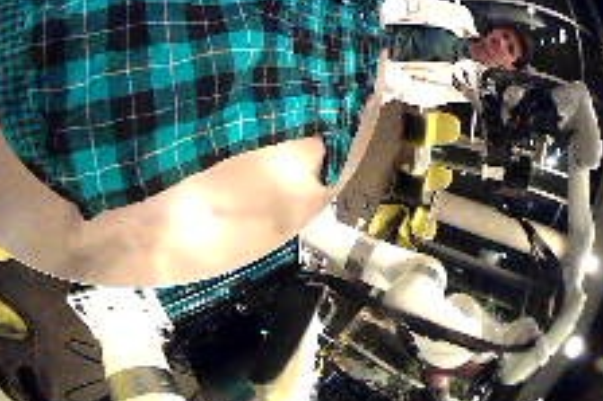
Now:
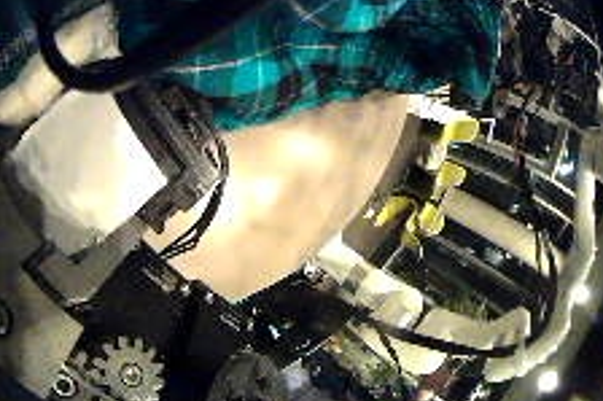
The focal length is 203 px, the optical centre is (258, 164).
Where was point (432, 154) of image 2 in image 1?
[416, 159]
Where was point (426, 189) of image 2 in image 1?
[415, 195]
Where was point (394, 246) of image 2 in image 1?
hidden
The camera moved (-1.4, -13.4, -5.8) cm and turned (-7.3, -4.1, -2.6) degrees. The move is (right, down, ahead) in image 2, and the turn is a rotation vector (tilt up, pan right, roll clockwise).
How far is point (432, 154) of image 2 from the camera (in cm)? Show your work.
Match in image 1: (416, 159)
Lens distortion: too large to triangulate
Depth ~ 297.8 cm
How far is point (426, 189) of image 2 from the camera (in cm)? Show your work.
Match in image 1: (415, 195)
Lens distortion: too large to triangulate
Depth ~ 255.9 cm
